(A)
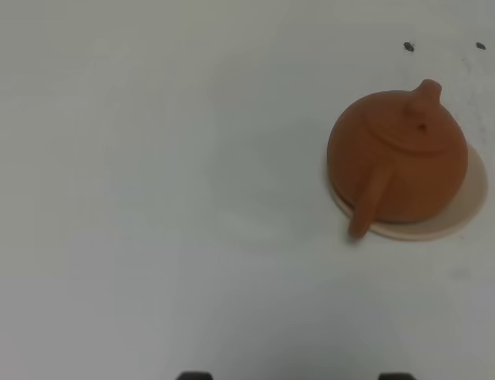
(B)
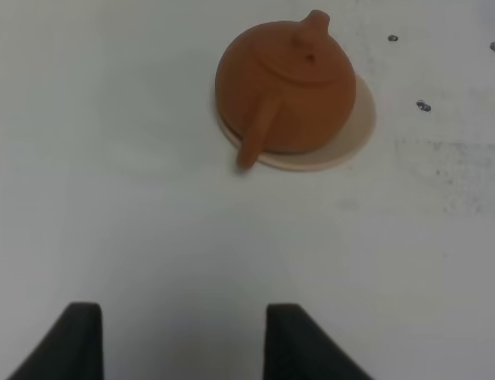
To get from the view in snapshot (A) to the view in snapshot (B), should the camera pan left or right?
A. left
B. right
B. right

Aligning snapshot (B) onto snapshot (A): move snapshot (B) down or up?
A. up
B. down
B. down

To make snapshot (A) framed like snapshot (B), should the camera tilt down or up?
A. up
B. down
B. down

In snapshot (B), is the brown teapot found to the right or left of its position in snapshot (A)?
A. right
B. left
B. left

